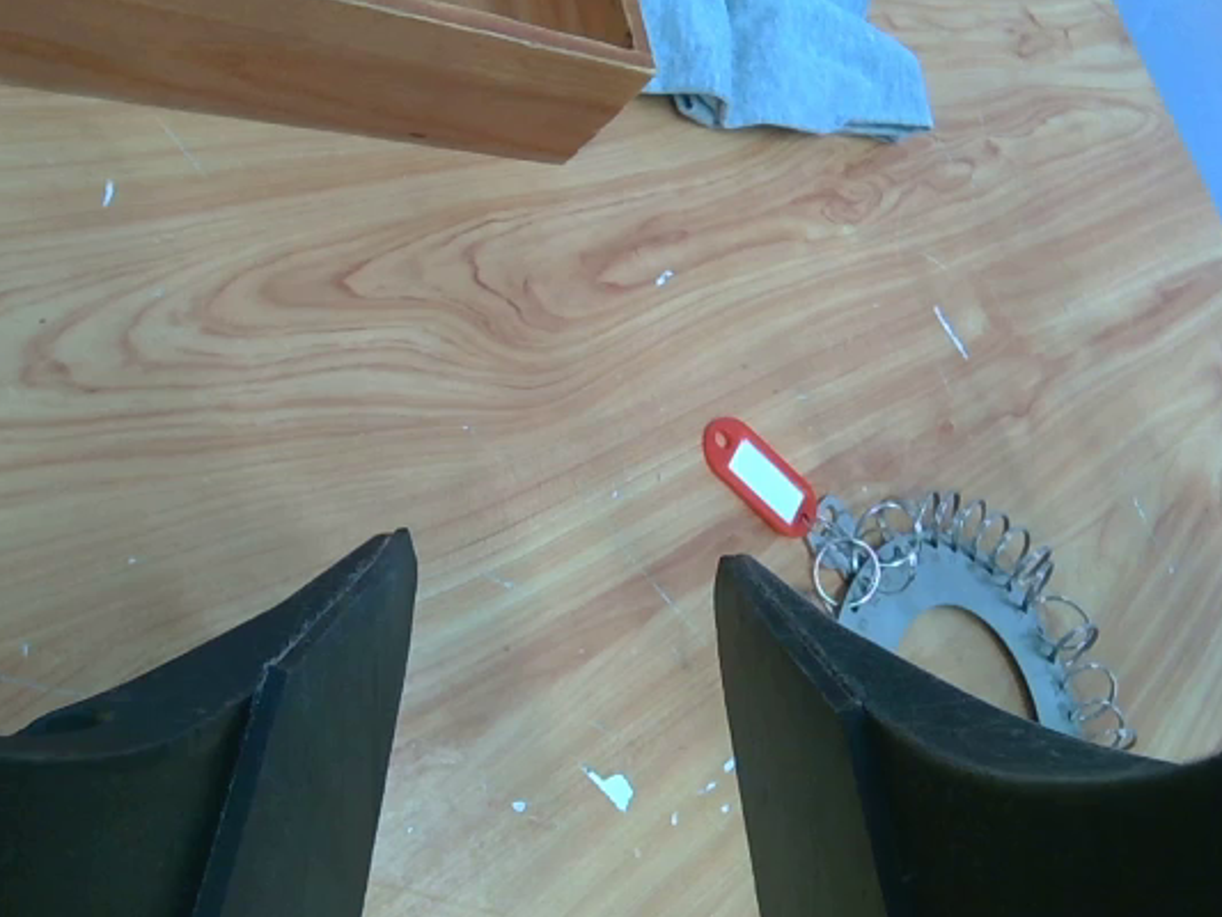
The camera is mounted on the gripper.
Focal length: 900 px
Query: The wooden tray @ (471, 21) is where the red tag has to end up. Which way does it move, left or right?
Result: left
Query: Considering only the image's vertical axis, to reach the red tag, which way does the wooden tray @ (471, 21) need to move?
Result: down
